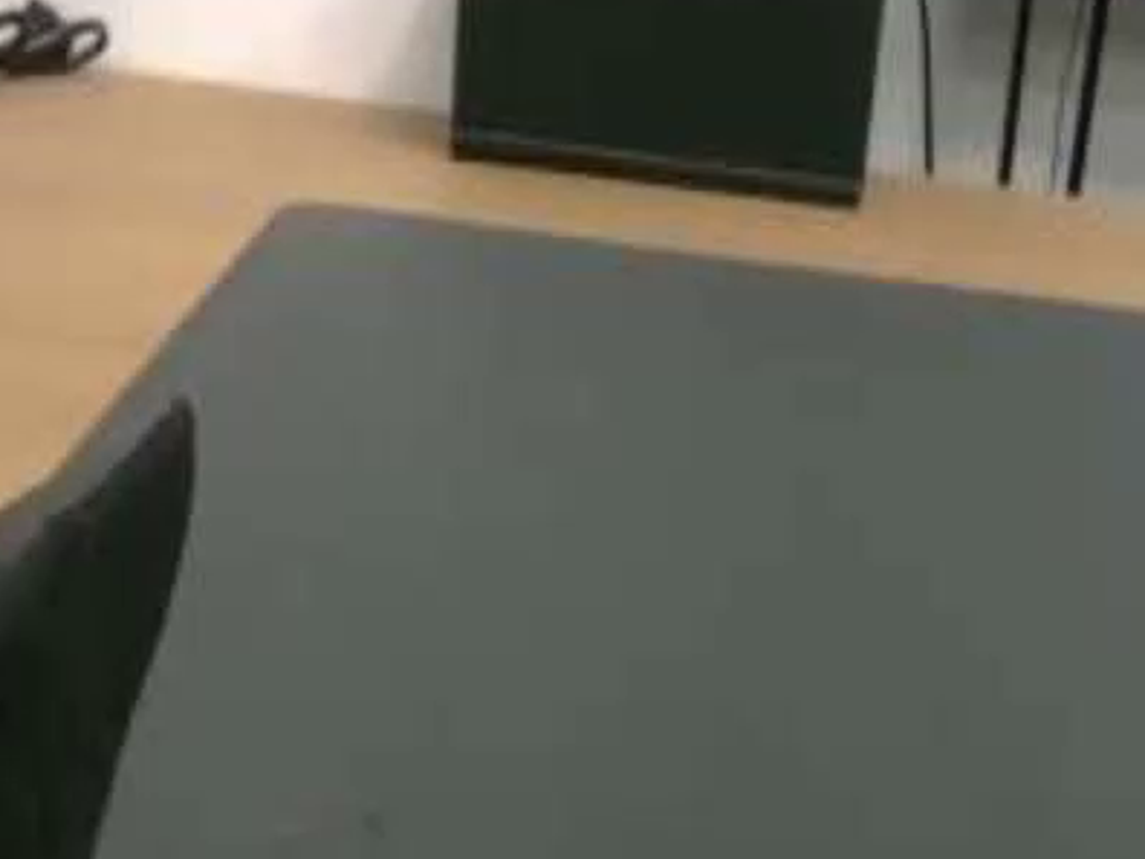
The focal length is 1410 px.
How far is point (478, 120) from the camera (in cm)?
68.4
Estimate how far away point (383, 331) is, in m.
0.450
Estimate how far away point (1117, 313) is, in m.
0.577
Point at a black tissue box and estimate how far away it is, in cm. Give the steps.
Location: (654, 47)
Endpoints: (461, 20), (874, 70)
Apparent size = √((874 - 461)² + (70 - 20)²) = 416 px
True size ≈ 20.0 cm
Distance = focal length × true size / apparent size = 1410 × 20.0 / 416 = 67.8 cm
